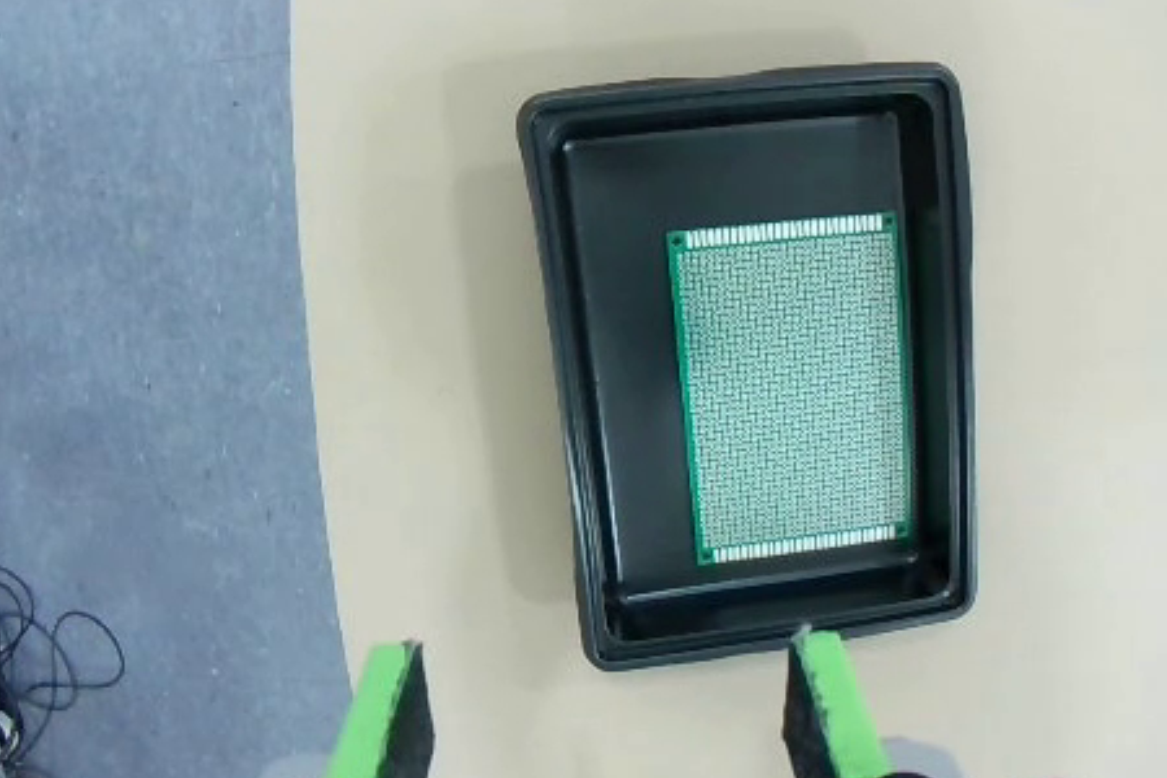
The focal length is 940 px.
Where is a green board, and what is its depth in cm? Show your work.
Pixel: (789, 304)
Endpoints: (781, 223), (812, 548)
Size in pixels = √((812 - 781)² + (548 - 223)²) = 326 px
True size ≈ 11.8 cm
Depth = focal length · true size / size in pixels = 940 · 11.8 / 326 = 34.0 cm
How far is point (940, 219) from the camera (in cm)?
28.3
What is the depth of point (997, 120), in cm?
30.1
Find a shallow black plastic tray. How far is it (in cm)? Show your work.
Pixel: (634, 162)
Endpoints: (558, 383), (967, 332)
Size in pixels = √((967 - 558)² + (383 - 332)²) = 412 px
True size ≈ 13.3 cm
Depth = focal length · true size / size in pixels = 940 · 13.3 / 412 = 30.3 cm
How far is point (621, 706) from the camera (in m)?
0.35
